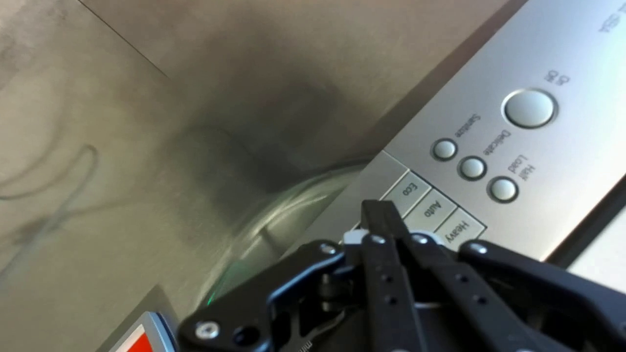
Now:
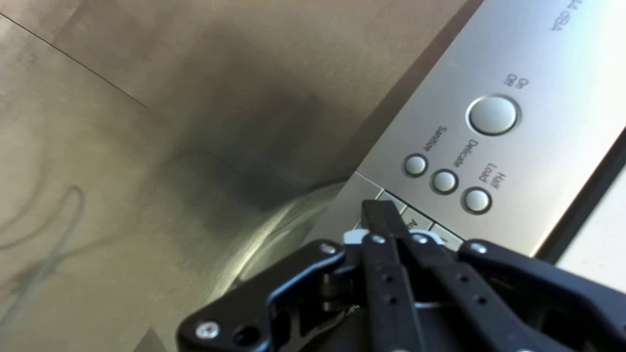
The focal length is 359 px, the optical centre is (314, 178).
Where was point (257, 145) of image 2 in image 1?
[273, 128]
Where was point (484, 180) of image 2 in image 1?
[513, 170]
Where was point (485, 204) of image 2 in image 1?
[511, 194]
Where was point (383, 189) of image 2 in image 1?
[409, 170]
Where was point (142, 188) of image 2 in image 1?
[153, 157]
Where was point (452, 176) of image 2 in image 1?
[480, 163]
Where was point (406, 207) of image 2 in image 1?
[430, 189]
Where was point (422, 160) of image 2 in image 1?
[452, 145]
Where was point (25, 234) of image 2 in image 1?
[35, 187]
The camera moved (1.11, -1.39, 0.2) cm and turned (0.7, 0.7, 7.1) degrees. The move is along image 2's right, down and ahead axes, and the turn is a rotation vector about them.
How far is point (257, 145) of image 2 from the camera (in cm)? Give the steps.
Same point in image 1: (273, 128)
Lens distortion: small
Corrected for the turn = (273, 128) rotated by (-0.7, -0.7, -7.1) degrees = (263, 138)
Shift in y = 138 - 145 = -7 px, too small to triangulate
Depth by eye ≈ 76.3 cm
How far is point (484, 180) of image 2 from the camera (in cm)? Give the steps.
Same point in image 1: (513, 170)
Lens distortion: small
Corrected for the turn = (513, 170) rotated by (-0.7, -0.7, -7.1) degrees = (505, 150)
Shift in y = 150 - 180 = -30 px
Pixels from centre = 150 - 178 = -28 px
Depth = (focal length * move down - pixels from centre * move ahead) / shift = (359 * (-1.39) - (-28) * 0.2) / (-30) = (-499.01 - (-5.6)) / (-30) = -493.41 / (-30) = 16.4 cm
